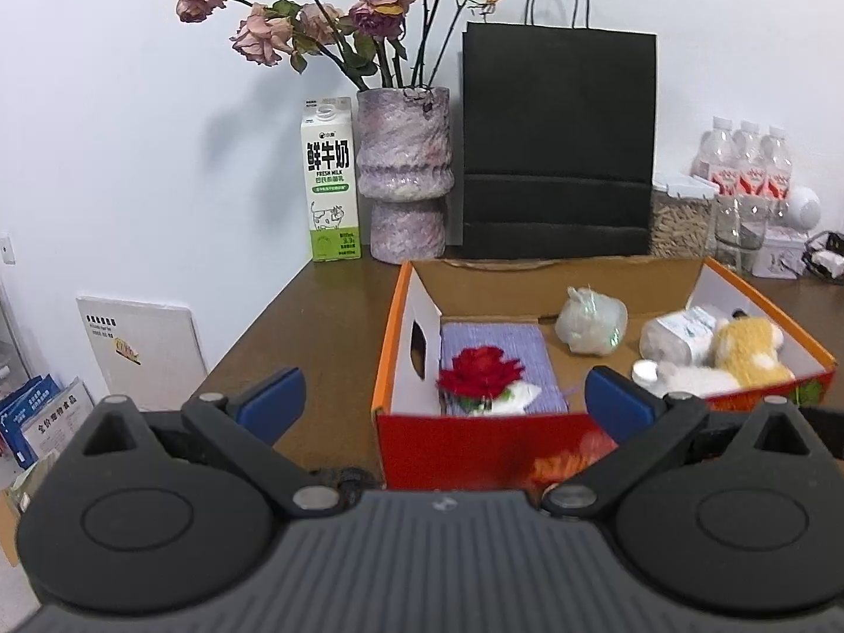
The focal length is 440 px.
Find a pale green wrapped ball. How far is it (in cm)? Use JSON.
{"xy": [592, 324], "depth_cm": 36.4}
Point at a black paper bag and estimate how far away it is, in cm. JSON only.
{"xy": [560, 145], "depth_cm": 54.4}
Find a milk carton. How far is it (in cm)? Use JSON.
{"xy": [331, 180], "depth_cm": 59.9}
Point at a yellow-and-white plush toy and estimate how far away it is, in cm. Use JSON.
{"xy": [745, 354], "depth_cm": 27.3}
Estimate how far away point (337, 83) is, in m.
0.65
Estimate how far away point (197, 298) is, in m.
0.81
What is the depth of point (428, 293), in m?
0.45
